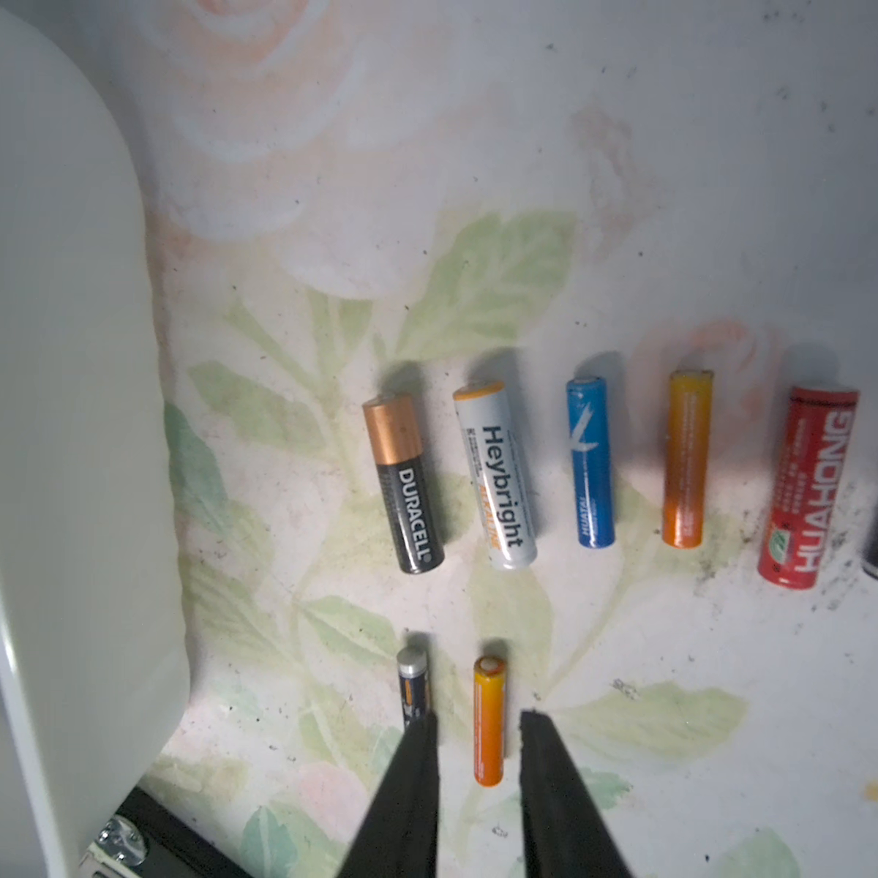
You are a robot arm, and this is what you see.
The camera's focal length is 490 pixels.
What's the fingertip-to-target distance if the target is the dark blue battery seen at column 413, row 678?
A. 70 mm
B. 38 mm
A
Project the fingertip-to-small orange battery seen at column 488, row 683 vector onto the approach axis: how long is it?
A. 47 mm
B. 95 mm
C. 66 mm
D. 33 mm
A
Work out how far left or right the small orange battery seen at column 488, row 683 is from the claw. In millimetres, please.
right 7 mm
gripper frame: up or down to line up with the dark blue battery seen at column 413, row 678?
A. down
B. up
A
